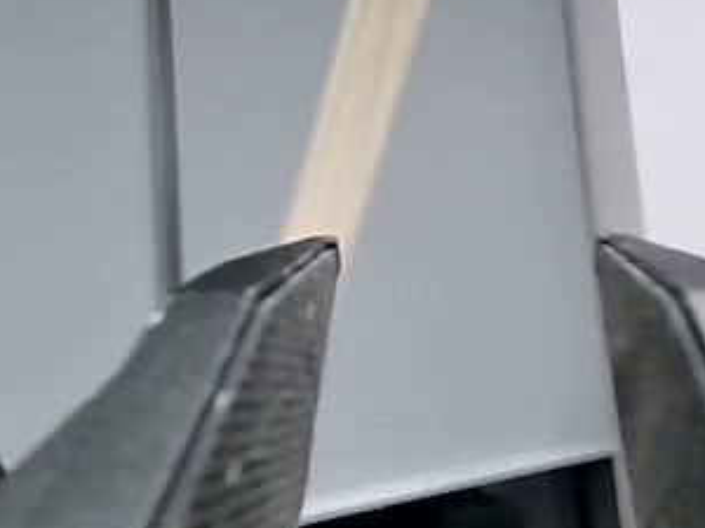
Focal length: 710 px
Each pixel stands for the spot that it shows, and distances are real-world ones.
Query: Please determine how far apart point (x=299, y=383) and point (x=280, y=325) are.
Result: 0.4 inches.
Query: If I'm looking through this camera, how far away is point (x=299, y=383)?
[A] 0.7 inches
[B] 3.3 inches
[C] 1.5 inches
Result: [B]
Query: Point (x=182, y=491) and point (x=132, y=386): distance?
Result: 0.5 inches.
Query: Tell me the distance from the viewpoint to point (x=132, y=386).
[A] 2.7 inches
[B] 4.1 inches
Result: [A]
Query: camera to point (x=280, y=325) distance pls
[A] 3.0 inches
[B] 4.7 inches
Result: [A]
Query: What's the camera depth reading for point (x=128, y=491)?
[A] 5.1 inches
[B] 2.4 inches
Result: [B]
